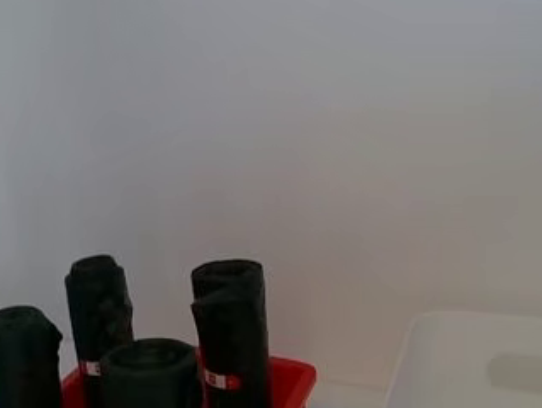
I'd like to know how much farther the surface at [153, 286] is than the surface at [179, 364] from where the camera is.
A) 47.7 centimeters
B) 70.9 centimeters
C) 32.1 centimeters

C) 32.1 centimeters

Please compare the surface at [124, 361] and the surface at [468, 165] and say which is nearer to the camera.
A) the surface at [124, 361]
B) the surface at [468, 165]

A) the surface at [124, 361]

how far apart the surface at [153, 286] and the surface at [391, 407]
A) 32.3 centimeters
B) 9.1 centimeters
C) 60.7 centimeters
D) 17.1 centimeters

A) 32.3 centimeters

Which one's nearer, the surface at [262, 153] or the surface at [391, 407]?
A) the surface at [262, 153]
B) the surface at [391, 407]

B) the surface at [391, 407]

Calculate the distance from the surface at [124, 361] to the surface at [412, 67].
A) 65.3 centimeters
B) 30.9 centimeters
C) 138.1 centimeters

B) 30.9 centimeters

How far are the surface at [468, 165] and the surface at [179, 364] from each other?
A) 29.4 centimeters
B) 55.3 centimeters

A) 29.4 centimeters

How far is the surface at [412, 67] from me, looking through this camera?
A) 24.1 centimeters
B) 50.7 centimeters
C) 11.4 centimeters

B) 50.7 centimeters

